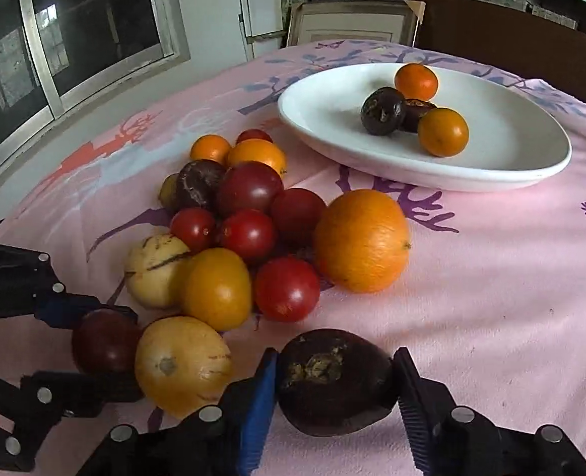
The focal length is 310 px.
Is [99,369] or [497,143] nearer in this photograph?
[99,369]

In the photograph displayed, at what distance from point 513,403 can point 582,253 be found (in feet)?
0.390

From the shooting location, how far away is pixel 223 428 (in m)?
0.068

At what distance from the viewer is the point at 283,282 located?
0.125 meters

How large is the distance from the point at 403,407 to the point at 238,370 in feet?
0.238

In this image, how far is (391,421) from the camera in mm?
99

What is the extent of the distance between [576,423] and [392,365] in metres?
0.095

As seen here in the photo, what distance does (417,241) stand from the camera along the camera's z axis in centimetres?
15.8

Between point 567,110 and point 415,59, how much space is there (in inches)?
10.09

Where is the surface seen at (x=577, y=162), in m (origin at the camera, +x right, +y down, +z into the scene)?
(0.270, -0.088, 0.200)

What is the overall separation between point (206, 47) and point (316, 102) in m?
1.186

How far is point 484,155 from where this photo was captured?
0.207 meters

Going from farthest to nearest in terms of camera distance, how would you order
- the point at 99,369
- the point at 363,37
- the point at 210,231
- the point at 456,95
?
the point at 363,37 > the point at 456,95 > the point at 210,231 > the point at 99,369

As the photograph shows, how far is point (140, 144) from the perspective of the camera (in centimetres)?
32.4

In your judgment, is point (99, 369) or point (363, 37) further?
point (363, 37)

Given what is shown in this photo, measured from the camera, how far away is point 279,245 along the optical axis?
0.165 metres

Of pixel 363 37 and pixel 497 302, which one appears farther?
pixel 363 37

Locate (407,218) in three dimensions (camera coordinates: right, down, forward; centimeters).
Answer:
(6.6, -1.2, 17.1)

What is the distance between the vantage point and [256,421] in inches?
2.99

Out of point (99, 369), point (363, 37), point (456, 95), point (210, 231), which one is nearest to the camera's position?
point (99, 369)

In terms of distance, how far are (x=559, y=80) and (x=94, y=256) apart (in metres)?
1.190

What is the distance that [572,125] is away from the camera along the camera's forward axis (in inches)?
9.99

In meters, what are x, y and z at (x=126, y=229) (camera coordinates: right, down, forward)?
(-0.130, -0.010, 0.217)
